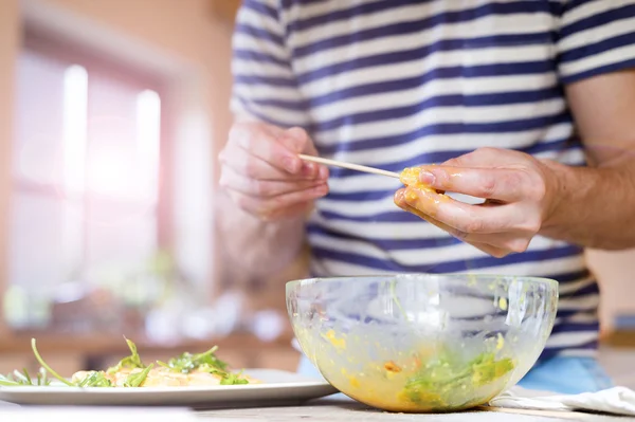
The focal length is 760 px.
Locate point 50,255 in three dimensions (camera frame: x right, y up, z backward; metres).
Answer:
(-1.20, -0.20, -3.42)

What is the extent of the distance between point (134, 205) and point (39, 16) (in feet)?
3.40

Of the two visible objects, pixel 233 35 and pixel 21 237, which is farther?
pixel 21 237

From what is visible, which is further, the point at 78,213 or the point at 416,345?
the point at 78,213

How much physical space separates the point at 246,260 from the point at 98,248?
2.79 meters

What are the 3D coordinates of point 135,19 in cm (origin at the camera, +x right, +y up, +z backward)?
(-85, 89, -356)

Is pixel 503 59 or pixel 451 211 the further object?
pixel 503 59

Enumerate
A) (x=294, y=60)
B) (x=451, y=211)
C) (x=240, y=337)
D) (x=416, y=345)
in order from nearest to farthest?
(x=416, y=345) → (x=451, y=211) → (x=294, y=60) → (x=240, y=337)

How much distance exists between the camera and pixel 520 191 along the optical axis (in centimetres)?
60

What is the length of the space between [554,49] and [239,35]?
17.5 inches

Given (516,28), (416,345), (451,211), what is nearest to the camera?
(416,345)

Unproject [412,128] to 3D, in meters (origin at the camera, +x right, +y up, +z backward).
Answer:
(0.12, 0.10, -0.95)

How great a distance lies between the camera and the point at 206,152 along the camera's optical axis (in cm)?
381

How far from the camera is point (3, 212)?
2947mm

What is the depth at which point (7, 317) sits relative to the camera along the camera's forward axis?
2.78 m

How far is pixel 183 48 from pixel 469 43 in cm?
304

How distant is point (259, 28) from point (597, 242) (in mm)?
544

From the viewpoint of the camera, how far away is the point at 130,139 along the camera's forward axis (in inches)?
149

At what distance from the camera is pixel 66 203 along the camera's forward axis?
3533 millimetres

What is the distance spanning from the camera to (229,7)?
2.89 meters

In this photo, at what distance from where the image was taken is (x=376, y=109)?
980 millimetres

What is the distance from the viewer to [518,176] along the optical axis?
60 cm

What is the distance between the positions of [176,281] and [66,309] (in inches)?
31.7
